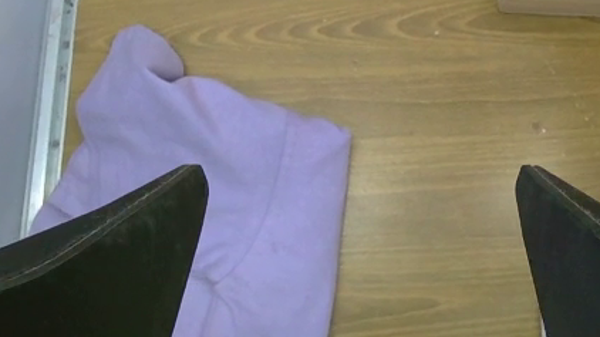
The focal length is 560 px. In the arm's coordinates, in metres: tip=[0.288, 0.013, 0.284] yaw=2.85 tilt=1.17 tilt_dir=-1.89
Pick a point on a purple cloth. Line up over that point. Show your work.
Purple cloth: pixel (252, 329)
Going straight down, the gripper lands at: (358, 241)
Error right in the picture ≈ -0.068 m
Error up in the picture ≈ -0.056 m
Picture right, in the arm's axes = (cos(yaw), sin(yaw)) = (cos(2.85), sin(2.85)) = (-0.958, 0.287)
Picture up, in the arm's axes = (-sin(yaw), cos(yaw)) = (-0.287, -0.958)
Move = error right × picture right + error up × picture up = -0.068 × (-0.958, 0.287) + (-0.056) × (-0.287, -0.958) = (0.081, 0.034) m
Goal = tip + move = (0.288, 0.013) + (0.081, 0.034) = (0.369, 0.047) m
Length of the move = √(0.081² + 0.034²) = 0.088 m
Already lined up (within 0.02 m)? 0.088 ≥ 0.02, so no
